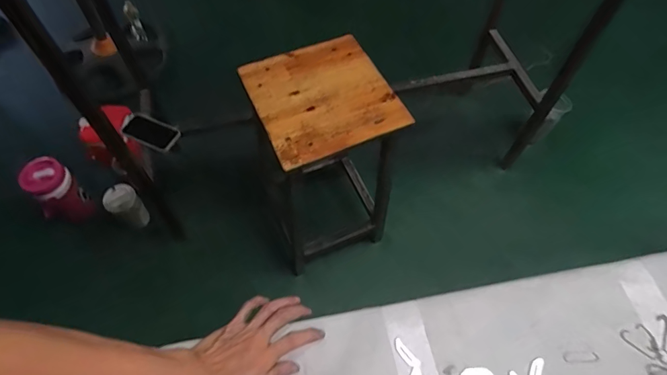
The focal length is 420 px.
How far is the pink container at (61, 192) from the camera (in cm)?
130.9
